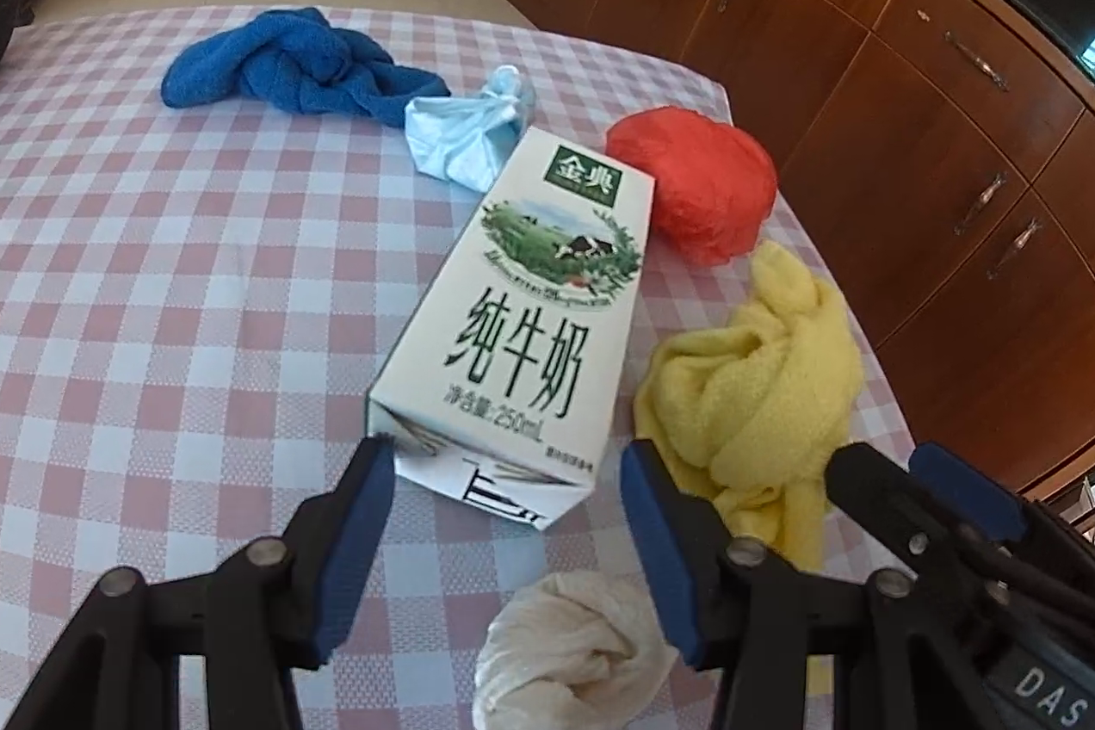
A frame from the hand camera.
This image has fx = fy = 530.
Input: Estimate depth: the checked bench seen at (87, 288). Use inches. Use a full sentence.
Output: Measured from the camera, the checked bench seen at (87, 288) is 5.6in away.
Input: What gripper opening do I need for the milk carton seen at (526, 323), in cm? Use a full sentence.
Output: The span of the milk carton seen at (526, 323) from edge to edge is 5.3cm.
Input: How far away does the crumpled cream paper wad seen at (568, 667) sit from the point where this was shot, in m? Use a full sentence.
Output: The crumpled cream paper wad seen at (568, 667) is at a depth of 0.087m.
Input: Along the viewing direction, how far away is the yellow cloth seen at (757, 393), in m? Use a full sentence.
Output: The yellow cloth seen at (757, 393) has a depth from the camera of 0.122m.
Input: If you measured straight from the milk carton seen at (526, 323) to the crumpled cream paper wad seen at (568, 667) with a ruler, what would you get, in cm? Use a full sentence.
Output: Taking depth into account, the milk carton seen at (526, 323) and the crumpled cream paper wad seen at (568, 667) are 8.0cm apart.
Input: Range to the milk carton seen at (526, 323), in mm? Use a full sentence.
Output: Along the camera's viewing axis, the milk carton seen at (526, 323) is 129mm out.
